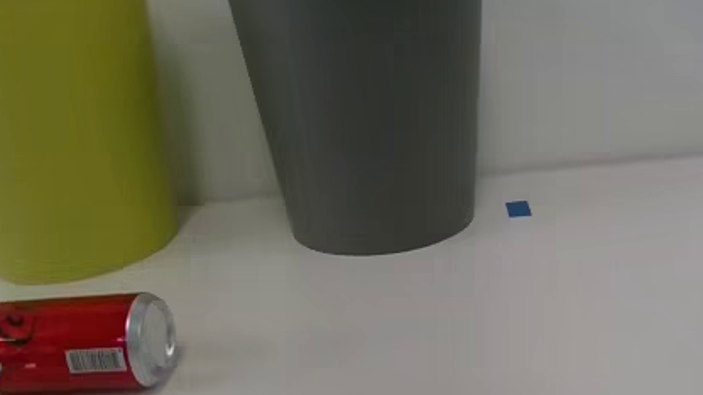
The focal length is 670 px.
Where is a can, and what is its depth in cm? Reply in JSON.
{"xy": [65, 345], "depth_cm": 34.4}
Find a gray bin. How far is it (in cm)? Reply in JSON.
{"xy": [367, 83], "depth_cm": 44.5}
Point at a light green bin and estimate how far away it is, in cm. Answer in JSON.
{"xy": [65, 122], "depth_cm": 48.2}
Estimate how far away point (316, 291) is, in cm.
46.1
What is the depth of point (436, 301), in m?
0.427
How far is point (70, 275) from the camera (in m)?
0.529
